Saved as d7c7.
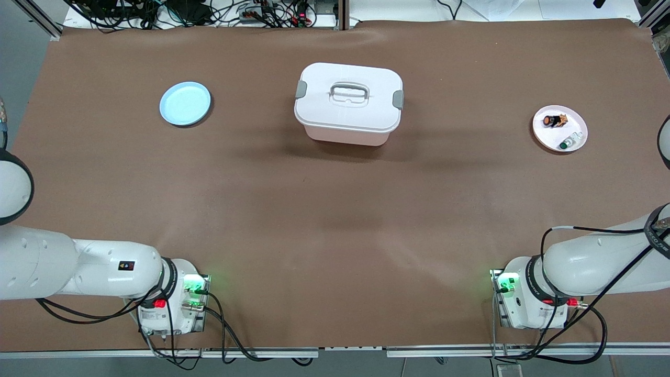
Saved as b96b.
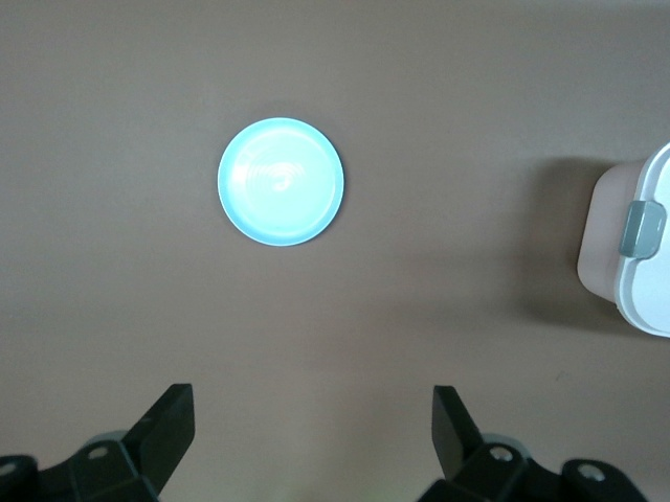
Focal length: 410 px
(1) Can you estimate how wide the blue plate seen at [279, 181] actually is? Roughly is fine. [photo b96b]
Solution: The true width of the blue plate seen at [279, 181] is 19 cm.
